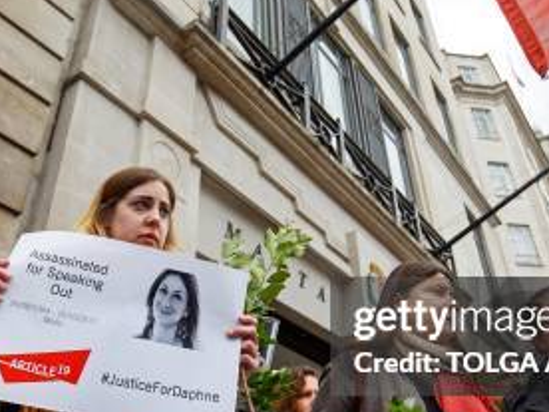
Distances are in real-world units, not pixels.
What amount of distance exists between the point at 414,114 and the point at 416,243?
4.37 m

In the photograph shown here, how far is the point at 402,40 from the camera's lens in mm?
15429

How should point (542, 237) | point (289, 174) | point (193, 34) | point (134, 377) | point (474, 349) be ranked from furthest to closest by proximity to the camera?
point (542, 237) → point (289, 174) → point (193, 34) → point (474, 349) → point (134, 377)

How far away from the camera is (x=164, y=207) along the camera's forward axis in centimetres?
208

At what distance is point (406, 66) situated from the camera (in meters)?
15.2

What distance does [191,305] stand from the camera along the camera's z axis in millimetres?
1636

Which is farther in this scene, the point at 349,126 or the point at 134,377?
the point at 349,126

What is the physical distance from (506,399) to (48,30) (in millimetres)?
3837

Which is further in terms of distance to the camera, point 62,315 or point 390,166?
point 390,166

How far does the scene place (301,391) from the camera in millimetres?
3498

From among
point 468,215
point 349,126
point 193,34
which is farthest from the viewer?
point 468,215

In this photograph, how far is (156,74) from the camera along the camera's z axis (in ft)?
16.4

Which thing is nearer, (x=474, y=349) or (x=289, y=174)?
(x=474, y=349)

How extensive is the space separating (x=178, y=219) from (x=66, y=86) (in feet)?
4.40

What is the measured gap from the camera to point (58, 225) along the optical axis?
140 inches

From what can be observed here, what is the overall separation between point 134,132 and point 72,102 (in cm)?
60

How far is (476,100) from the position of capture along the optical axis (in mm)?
31372

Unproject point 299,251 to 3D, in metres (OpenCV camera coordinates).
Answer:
(0.10, 0.20, 2.49)

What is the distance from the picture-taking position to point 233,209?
5.86m

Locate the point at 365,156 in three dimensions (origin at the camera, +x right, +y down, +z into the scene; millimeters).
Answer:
(1401, -796, 9328)

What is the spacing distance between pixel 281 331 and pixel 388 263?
9.04 ft

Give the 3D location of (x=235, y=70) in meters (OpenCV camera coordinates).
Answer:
(-0.41, -1.38, 5.83)

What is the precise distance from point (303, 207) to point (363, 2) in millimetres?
8421
